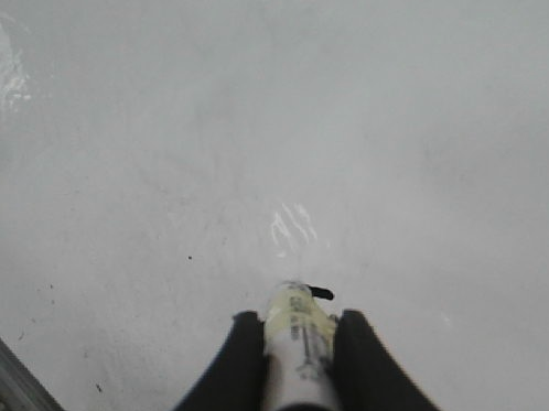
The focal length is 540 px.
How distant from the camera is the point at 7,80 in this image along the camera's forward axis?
322 millimetres

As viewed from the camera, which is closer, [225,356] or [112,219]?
[225,356]

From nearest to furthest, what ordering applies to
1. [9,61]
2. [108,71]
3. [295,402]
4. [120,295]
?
[295,402]
[120,295]
[108,71]
[9,61]

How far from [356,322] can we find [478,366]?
0.263 ft

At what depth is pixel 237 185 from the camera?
225 mm

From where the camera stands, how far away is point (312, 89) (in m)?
0.213

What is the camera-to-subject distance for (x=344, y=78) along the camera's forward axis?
0.206 meters

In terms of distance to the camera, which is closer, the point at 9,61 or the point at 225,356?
the point at 225,356

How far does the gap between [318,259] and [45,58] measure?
0.203 meters

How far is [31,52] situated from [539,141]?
0.894ft

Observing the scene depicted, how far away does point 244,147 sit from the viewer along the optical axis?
0.742ft

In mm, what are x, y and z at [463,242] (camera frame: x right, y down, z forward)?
(62, 12, 174)

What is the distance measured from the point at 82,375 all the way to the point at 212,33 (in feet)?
0.545

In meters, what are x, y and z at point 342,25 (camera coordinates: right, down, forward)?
(0.026, -0.070, 0.210)

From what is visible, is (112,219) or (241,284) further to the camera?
(112,219)

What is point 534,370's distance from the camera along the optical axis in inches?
6.20

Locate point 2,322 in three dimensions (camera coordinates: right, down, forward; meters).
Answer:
(-0.139, 0.060, 0.288)

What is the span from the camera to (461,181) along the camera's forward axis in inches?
6.96

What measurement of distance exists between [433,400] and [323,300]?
51 mm

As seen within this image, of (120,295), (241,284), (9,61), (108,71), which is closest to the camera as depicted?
(241,284)

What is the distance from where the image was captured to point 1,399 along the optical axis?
0.898ft

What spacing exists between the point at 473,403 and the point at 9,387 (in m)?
0.218

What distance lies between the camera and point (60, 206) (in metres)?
0.280
